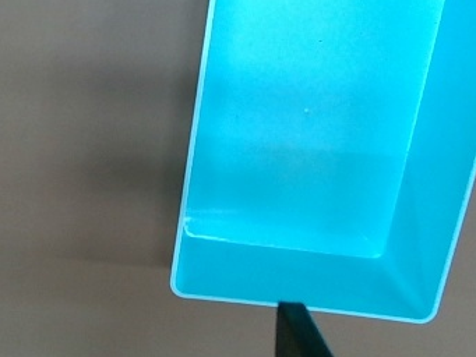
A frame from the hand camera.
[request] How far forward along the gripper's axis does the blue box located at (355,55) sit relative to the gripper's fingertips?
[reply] about 36.8 cm
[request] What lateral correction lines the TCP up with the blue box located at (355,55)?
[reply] 20.5 cm right
